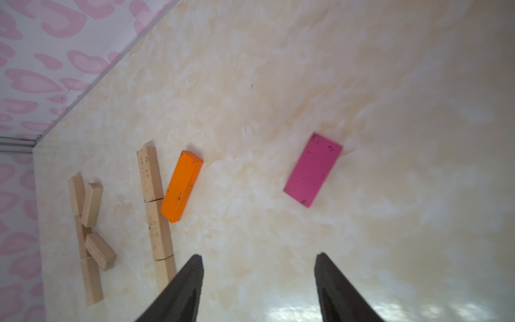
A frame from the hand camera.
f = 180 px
Operator: Counting sideways only, which of the orange block near x=188, y=165 or the magenta block near x=319, y=157 sits farther from the left side of the frame?
Robot: the magenta block
Operator: If you ran a tape measure from the lens to each object, which of the magenta block near x=319, y=157 or the plain block near x=147, y=156 would give the smaller reading?
Robot: the magenta block
Operator: Would the magenta block near x=319, y=157 take up more of the picture if it were relocated to the plain block near x=147, y=156's position?
Robot: no
Operator: If the orange block near x=188, y=165 had been mistakenly moved to exactly where the magenta block near x=319, y=157 is, which way would it need to go back in the image, right or left?
Robot: left
